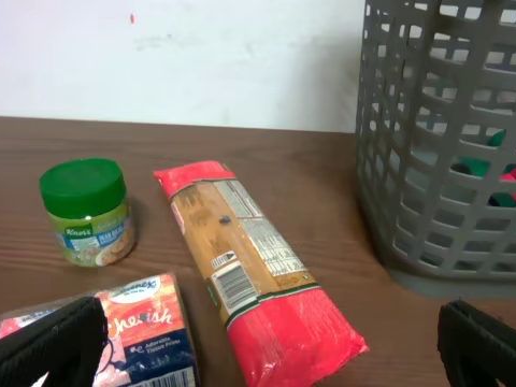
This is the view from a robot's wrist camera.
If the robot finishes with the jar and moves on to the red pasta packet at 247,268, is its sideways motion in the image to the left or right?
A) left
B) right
B)
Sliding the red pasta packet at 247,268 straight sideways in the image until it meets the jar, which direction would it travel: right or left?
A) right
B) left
B)
